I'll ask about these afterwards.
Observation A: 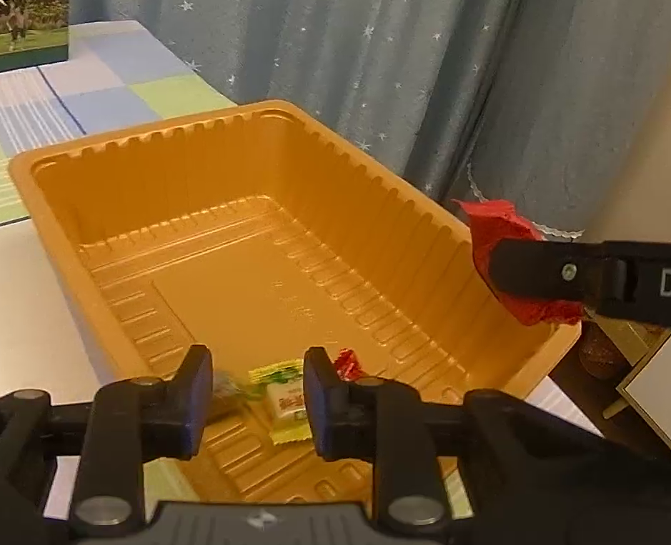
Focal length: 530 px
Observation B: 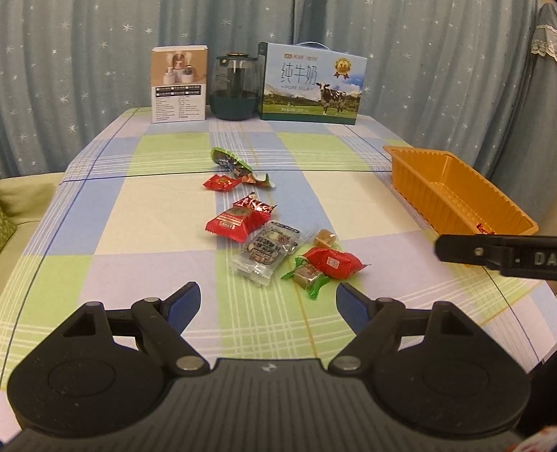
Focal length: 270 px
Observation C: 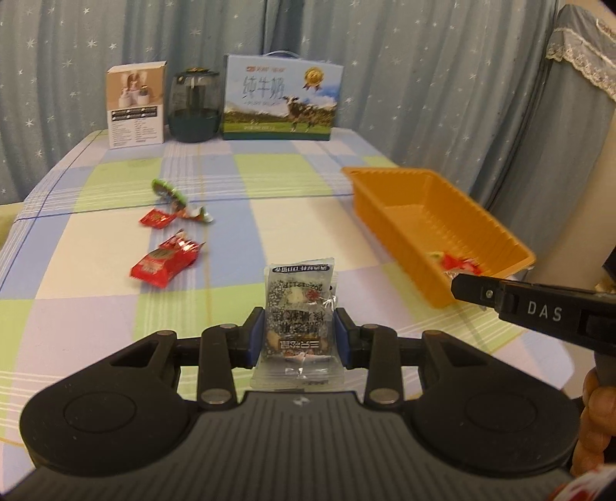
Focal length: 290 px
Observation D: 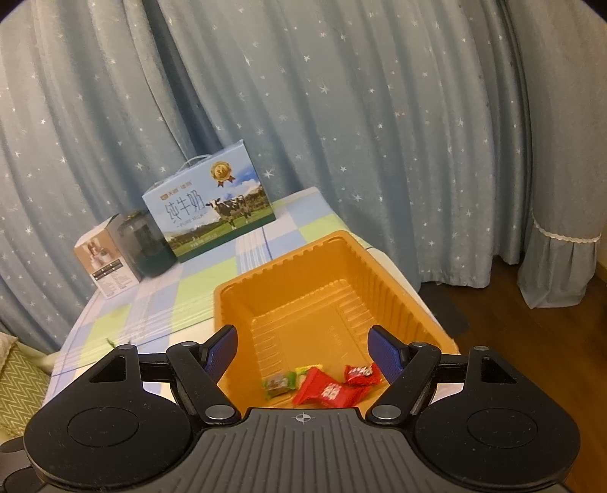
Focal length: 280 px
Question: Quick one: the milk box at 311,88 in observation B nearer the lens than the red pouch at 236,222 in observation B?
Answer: No

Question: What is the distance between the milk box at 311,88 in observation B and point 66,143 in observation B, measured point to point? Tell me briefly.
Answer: Approximately 86.2 centimetres.

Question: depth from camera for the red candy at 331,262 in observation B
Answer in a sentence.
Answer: It's roughly 26.4 centimetres from the lens.

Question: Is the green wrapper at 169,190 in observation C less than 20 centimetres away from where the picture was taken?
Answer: No

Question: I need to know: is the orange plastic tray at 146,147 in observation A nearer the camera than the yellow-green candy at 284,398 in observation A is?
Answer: No

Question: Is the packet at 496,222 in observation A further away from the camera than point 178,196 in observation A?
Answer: No

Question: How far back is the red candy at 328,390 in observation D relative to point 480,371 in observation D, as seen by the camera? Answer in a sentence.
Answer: That's about 19.0 centimetres.

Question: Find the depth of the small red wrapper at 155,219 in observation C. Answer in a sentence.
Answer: I'd estimate 34.7 centimetres.

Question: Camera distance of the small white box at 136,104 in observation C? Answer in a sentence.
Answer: It's 50.0 centimetres away.

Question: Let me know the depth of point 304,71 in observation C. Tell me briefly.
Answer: Roughly 58.3 centimetres from the viewpoint.

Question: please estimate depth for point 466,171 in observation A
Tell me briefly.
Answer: About 139.1 centimetres.

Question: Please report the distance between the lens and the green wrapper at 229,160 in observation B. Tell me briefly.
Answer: Close to 40.0 centimetres.

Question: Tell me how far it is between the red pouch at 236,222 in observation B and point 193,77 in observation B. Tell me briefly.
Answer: About 45.2 centimetres apart.

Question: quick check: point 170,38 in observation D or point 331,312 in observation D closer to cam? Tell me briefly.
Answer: Point 331,312 in observation D.

